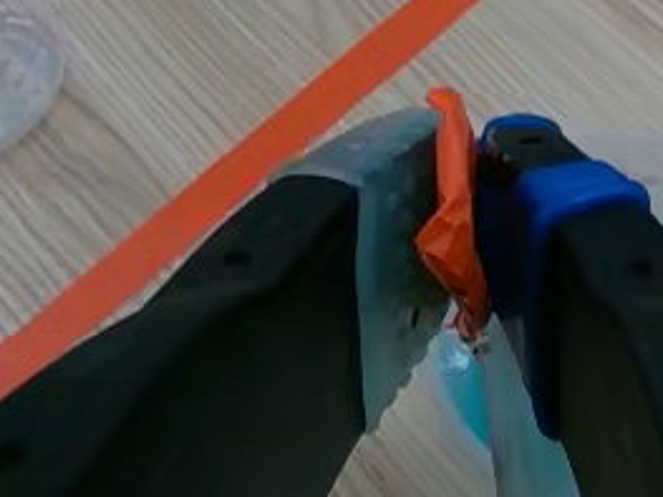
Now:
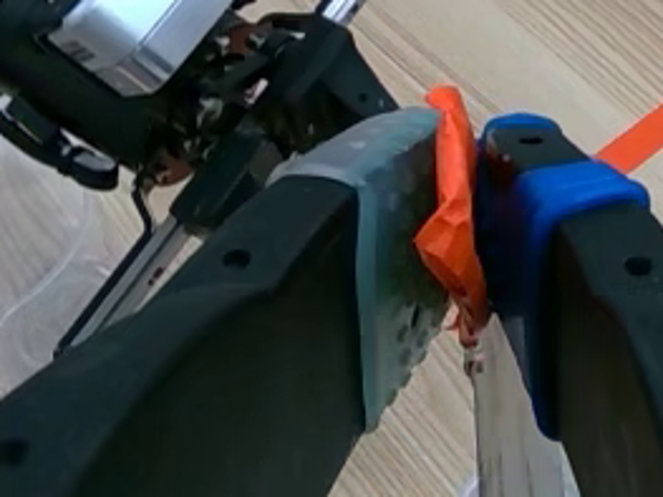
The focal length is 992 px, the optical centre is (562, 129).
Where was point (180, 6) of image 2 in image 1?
out of view
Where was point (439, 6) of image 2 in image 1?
out of view
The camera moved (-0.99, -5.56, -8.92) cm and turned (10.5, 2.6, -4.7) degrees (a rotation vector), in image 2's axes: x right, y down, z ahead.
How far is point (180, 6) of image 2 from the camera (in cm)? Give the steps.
Match in image 1: out of view, so can't triangulate
Depth ≈ 24.3 cm
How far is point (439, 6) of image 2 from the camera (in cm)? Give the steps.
Match in image 1: out of view, so can't triangulate
Depth ≈ 56.9 cm
